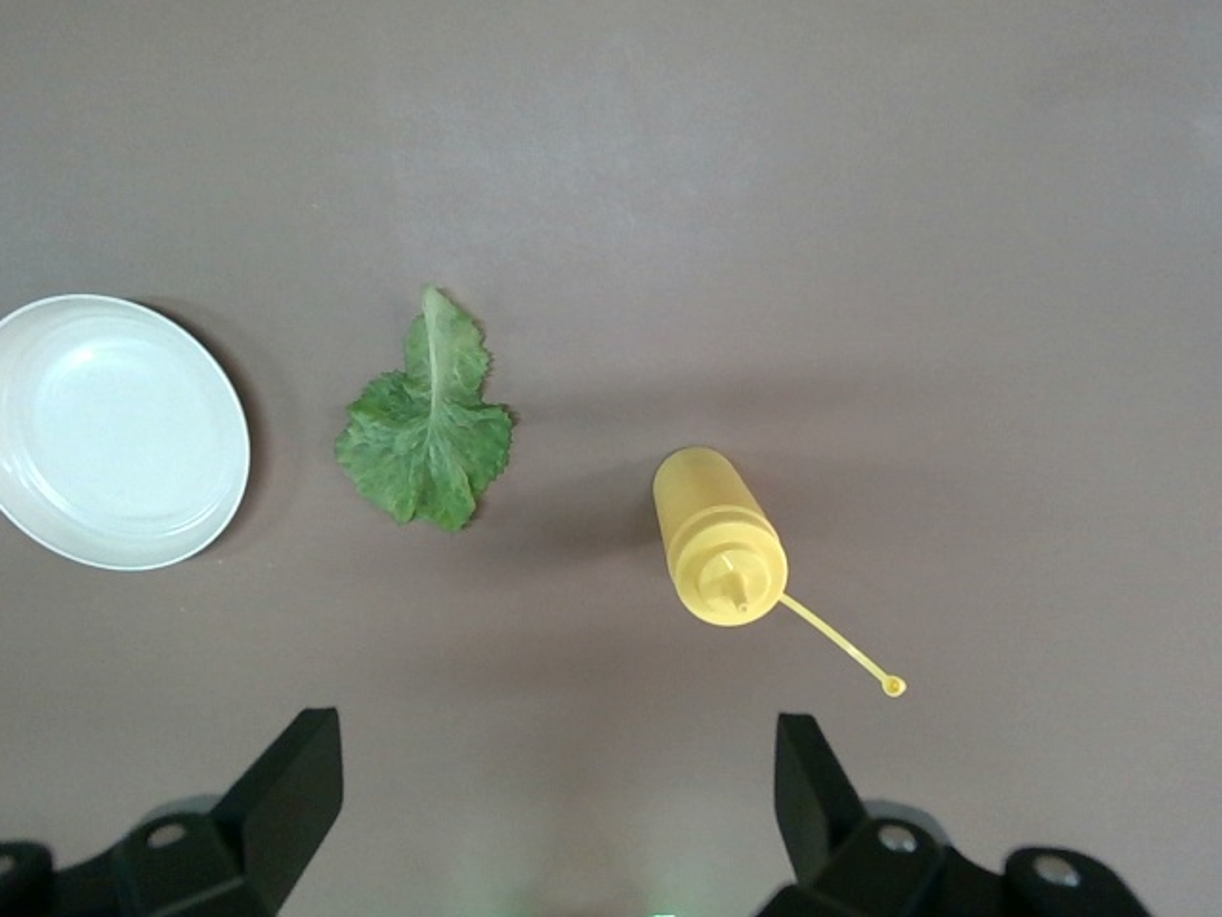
Find the true width of the lettuce leaf. -> About 11.3 cm.
Which sits in front relative to the camera, the cream plate or the yellow mustard bottle? -> The yellow mustard bottle.
Give me the depth of the lettuce leaf. -> About 52.7 cm.
The lettuce leaf at x=426, y=430 to the cream plate at x=115, y=430, how far? -> About 23.2 cm.
